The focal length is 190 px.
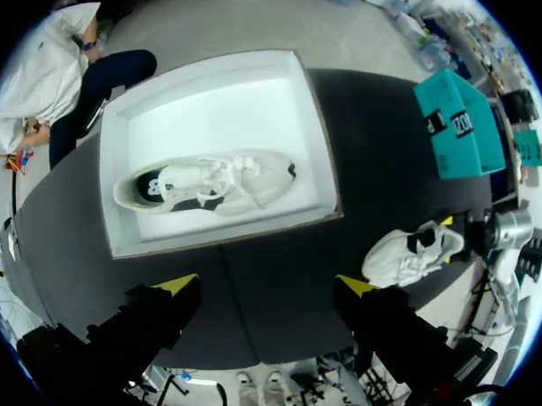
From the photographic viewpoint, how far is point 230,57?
23.7 centimetres

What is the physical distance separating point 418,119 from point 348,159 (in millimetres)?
298

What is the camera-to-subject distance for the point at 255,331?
0.348 metres

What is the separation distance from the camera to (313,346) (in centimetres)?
36.1

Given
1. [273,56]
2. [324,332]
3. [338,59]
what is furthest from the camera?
[338,59]

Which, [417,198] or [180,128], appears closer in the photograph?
[180,128]

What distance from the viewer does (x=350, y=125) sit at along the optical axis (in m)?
0.352

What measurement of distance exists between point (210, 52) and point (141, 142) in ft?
4.230

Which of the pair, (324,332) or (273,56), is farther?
(324,332)

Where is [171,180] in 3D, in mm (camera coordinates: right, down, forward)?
(-142, -33, 242)

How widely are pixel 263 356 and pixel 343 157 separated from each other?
0.501 m

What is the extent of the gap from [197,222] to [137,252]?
0.125 metres

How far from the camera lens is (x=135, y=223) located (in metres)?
0.306

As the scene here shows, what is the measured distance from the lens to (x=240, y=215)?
13.06 inches

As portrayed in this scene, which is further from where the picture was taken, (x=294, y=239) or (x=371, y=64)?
(x=371, y=64)

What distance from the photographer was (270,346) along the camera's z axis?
1.157ft

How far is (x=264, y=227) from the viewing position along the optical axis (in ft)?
0.842

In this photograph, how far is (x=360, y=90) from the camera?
0.353 meters

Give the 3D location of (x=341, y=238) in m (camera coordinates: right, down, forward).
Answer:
(0.143, 0.070, 0.356)

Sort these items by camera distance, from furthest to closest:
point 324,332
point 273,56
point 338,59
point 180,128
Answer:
point 338,59, point 324,332, point 180,128, point 273,56

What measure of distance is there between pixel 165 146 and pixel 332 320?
0.526 metres

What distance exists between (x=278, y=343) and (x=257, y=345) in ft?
0.167

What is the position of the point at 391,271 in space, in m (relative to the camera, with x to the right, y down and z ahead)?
(0.238, 0.132, 0.297)
